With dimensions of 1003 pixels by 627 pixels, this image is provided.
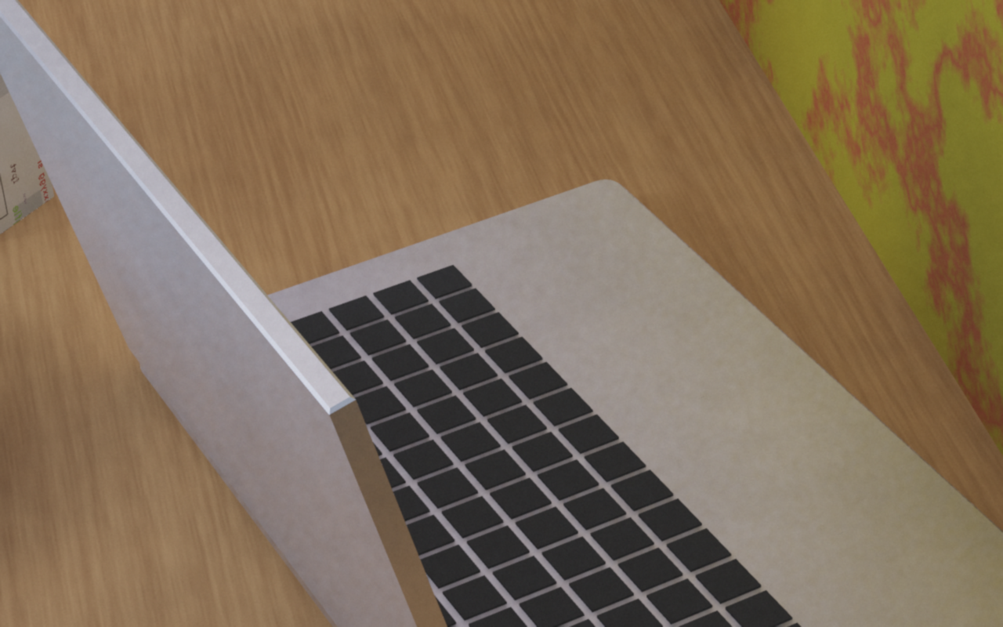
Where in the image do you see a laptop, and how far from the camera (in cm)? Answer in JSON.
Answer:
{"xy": [512, 413], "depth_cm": 103.6}

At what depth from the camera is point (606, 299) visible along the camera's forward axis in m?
1.092

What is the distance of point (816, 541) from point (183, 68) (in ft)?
1.448

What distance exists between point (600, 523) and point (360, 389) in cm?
12.0

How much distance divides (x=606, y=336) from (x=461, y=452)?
3.39 inches

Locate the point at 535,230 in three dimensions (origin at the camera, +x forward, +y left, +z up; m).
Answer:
(1.134, -0.014, 0.033)

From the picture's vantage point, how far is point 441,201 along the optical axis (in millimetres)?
1177

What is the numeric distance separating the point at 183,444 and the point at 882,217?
0.284 meters

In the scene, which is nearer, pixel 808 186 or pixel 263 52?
pixel 808 186

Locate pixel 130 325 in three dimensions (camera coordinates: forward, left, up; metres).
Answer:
(1.048, 0.136, -0.004)

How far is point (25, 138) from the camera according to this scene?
1173 mm

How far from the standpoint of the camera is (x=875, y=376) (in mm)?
1061

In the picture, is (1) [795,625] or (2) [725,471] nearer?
(1) [795,625]

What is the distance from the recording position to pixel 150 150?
1225 millimetres

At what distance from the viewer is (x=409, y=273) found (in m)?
1.115

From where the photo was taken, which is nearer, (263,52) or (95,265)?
(95,265)

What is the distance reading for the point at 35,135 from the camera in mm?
1007

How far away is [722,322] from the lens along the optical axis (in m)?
1.075
